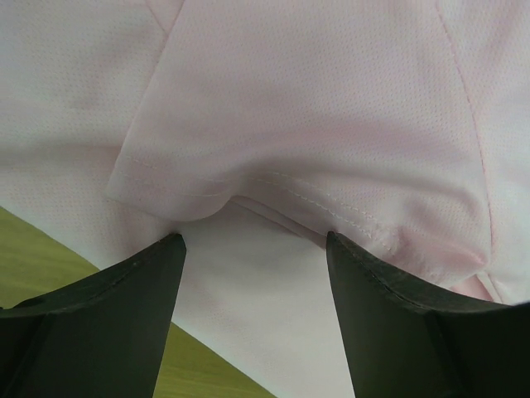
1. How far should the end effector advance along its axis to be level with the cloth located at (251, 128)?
2.2 centimeters.
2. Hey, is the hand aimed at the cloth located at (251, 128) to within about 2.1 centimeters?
No.
